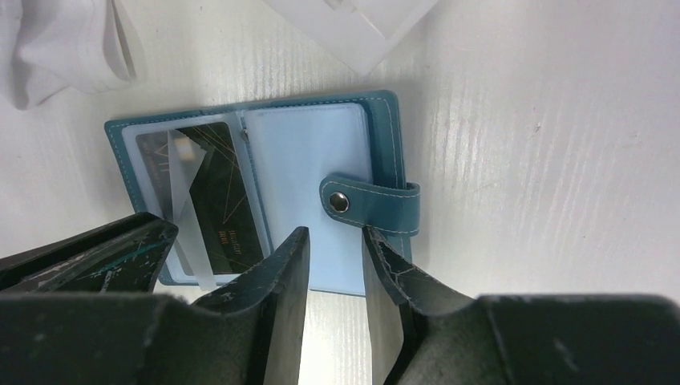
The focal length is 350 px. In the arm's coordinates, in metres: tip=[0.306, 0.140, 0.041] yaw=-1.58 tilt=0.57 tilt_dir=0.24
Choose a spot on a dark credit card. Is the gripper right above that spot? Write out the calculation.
Dark credit card: pixel (218, 188)
Where the gripper would land: (338, 222)
Gap right in the picture ≈ -0.064 m
Gap up in the picture ≈ 0.009 m
Picture right, in the arm's axes = (cos(yaw), sin(yaw)) = (cos(-1.58), sin(-1.58)) = (-0.009, -1.000)
Picture up, in the arm's axes = (-sin(yaw), cos(yaw)) = (1.000, -0.009)
Move = gap right × picture right + gap up × picture up = -0.064 × (-0.009, -1.000) + 0.009 × (1.000, -0.009) = (0.010, 0.064) m
Target = tip + move = (0.306, 0.140) + (0.010, 0.064) = (0.316, 0.204) m
Distance to move = √(0.010² + 0.064²) = 0.065 m
Lined up (within 0.02 m)? 0.065 ≥ 0.02, so no
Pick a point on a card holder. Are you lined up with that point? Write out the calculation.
Card holder: pixel (289, 164)
Where the gripper would land: (338, 222)
Gap right in the picture ≈ -0.026 m
Gap up in the picture ≈ 0.024 m
Picture right, in the arm's axes = (cos(yaw), sin(yaw)) = (cos(-1.58), sin(-1.58)) = (-0.009, -1.000)
Picture up, in the arm's axes = (-sin(yaw), cos(yaw)) = (1.000, -0.009)
Move = gap right × picture right + gap up × picture up = -0.026 × (-0.009, -1.000) + 0.024 × (1.000, -0.009) = (0.024, 0.026) m
Target = tip + move = (0.306, 0.140) + (0.024, 0.026) = (0.330, 0.166) m
Distance to move = √(0.024² + 0.026²) = 0.035 m
Lined up (within 0.02 m)? 0.035 ≥ 0.02, so no
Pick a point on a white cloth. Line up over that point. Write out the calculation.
White cloth: pixel (60, 40)
Where the gripper would land: (338, 222)
Gap right in the picture ≈ -0.134 m
Gap up in the picture ≈ 0.080 m
Picture right, in the arm's axes = (cos(yaw), sin(yaw)) = (cos(-1.58), sin(-1.58)) = (-0.009, -1.000)
Picture up, in the arm's axes = (-sin(yaw), cos(yaw)) = (1.000, -0.009)
Move = gap right × picture right + gap up × picture up = -0.134 × (-0.009, -1.000) + 0.080 × (1.000, -0.009) = (0.081, 0.133) m
Target = tip + move = (0.306, 0.140) + (0.081, 0.133) = (0.387, 0.273) m
Distance to move = √(0.081² + 0.133²) = 0.156 m
Lined up to begin with (within 0.02 m)? 0.156 ≥ 0.02, so no
